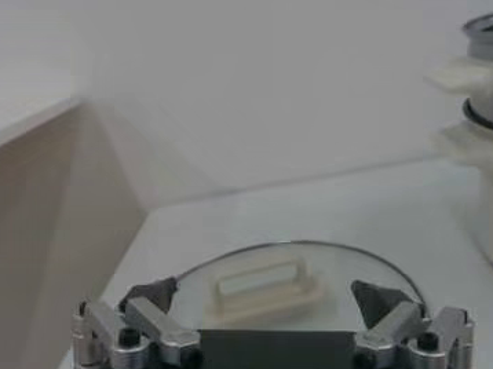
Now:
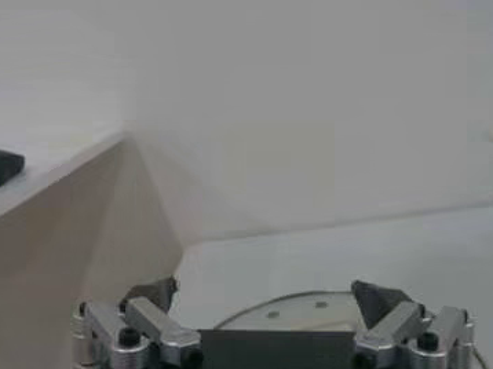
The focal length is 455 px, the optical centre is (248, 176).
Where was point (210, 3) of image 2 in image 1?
out of view
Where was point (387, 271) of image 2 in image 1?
[341, 221]
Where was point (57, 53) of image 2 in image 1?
[2, 16]
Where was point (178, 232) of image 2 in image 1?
[140, 196]
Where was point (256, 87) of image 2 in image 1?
[209, 45]
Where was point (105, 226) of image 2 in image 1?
[66, 193]
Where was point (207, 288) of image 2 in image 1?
[166, 247]
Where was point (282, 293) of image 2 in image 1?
[239, 247]
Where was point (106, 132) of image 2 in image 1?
[59, 97]
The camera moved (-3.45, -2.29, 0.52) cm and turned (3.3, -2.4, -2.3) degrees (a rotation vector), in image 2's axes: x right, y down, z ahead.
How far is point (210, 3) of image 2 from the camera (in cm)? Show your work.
Same point in image 1: out of view, so can't triangulate
Depth ≈ 63.1 cm
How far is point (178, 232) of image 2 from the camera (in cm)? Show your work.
Same point in image 1: (140, 196)
Lens distortion: small
With the camera's turn undone = (140, 196) rotated by (-3.3, 2.4, 2.3) degrees = (158, 218)
Disparity in x = 158 - 178 = -20 px
Pixels from centre = 158 - 248 = -90 px
Depth = (focal length * move right - pixels from centre * move ahead) / disparity = (455 * (-3.45) - (-90) * 0.52) / (-20) = (-1569.75 - (-46.8)) / (-20) = -1522.95 / (-20) = 76.1 cm
